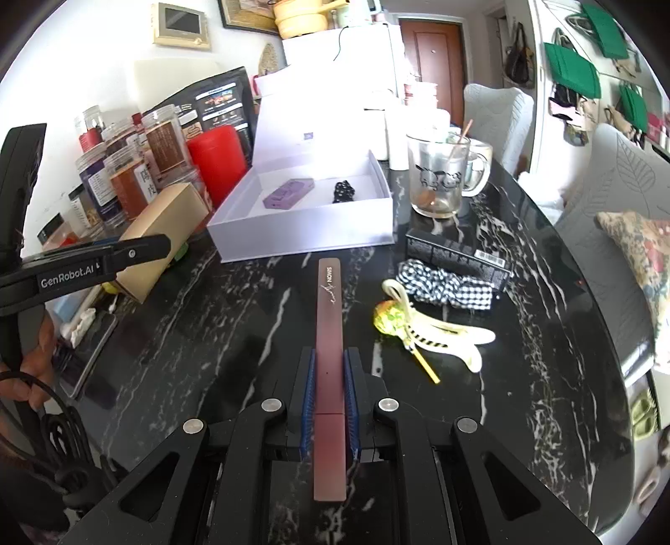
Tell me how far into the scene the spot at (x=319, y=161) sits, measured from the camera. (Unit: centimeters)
43.0 centimeters
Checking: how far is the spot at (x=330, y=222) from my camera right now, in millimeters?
279 millimeters
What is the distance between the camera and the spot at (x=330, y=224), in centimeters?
28.0 centimeters
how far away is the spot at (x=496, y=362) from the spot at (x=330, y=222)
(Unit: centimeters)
21.6 centimeters
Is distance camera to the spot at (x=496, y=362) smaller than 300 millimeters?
yep
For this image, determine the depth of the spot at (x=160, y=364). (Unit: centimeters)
21.8 centimeters
